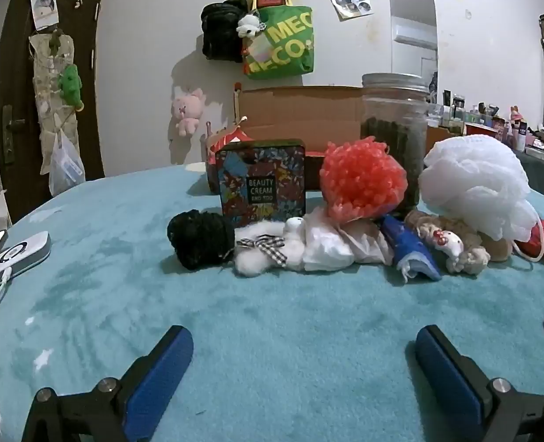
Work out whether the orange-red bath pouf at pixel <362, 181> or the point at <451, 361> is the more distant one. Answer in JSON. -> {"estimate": "orange-red bath pouf at pixel <362, 181>"}
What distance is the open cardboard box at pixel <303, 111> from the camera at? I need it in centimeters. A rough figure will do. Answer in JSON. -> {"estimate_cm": 50}
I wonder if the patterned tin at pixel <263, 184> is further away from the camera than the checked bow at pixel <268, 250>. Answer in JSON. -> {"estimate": true}
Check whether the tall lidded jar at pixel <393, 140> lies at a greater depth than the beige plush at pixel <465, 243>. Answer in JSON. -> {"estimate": true}
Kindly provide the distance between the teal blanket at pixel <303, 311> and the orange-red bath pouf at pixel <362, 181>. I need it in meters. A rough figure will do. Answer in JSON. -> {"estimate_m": 0.08}
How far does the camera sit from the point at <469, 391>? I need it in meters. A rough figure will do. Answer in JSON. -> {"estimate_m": 0.05}
